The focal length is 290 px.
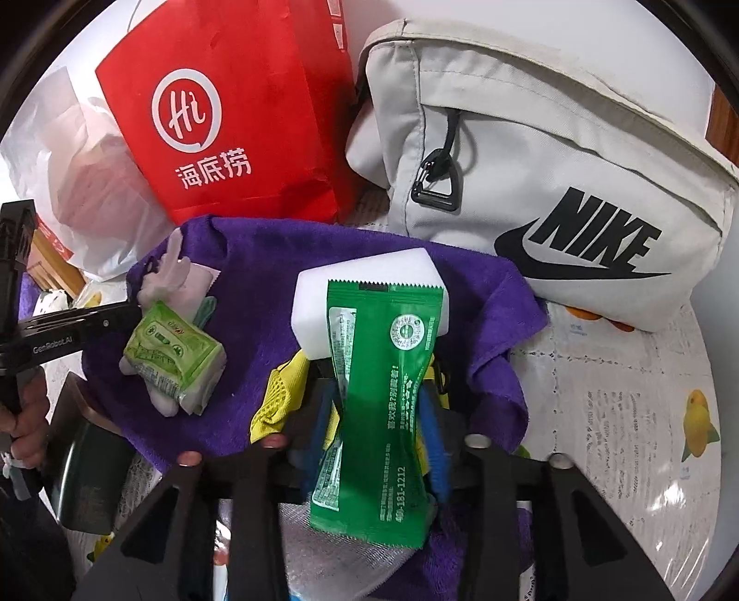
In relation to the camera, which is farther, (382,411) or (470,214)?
(470,214)

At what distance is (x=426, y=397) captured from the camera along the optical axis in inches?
4.13

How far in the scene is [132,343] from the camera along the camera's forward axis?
0.491 ft

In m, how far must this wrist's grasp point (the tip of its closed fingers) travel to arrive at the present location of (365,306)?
0.040

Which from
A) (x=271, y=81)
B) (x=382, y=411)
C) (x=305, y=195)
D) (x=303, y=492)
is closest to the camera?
(x=303, y=492)

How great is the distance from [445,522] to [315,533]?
6.1cm

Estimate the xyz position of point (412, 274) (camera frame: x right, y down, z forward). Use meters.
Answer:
(0.018, -0.020, 0.140)

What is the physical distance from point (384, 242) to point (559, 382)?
0.159 metres

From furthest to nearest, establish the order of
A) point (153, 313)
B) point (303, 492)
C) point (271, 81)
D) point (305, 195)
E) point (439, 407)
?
point (305, 195) > point (153, 313) > point (271, 81) > point (439, 407) > point (303, 492)

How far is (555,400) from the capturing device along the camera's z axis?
0.153m

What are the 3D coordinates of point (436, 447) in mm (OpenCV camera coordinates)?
(18, 40, 78)

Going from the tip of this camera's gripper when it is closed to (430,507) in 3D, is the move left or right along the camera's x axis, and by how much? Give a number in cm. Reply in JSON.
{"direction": "right", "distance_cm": 2.4}

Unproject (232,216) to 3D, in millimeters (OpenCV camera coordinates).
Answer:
(-145, -99, 250)

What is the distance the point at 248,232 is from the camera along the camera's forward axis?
0.775 ft

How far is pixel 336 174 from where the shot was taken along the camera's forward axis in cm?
21.9

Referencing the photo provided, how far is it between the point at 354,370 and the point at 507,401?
0.077m

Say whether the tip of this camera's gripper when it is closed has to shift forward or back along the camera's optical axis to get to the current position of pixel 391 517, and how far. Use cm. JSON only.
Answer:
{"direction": "back", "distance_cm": 2.8}

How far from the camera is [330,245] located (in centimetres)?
21.8

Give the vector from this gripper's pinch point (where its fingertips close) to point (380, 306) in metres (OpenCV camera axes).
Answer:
(0.001, -0.040, 0.001)

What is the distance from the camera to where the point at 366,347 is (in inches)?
4.96

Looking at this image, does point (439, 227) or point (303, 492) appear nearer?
point (303, 492)

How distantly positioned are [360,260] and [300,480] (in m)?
0.117

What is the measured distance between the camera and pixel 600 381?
0.154 metres

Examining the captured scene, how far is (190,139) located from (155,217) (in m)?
0.152

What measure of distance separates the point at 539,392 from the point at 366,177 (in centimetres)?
20.6

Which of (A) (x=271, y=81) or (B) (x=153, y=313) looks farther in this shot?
(B) (x=153, y=313)

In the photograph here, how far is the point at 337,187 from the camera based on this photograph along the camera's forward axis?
0.227 m
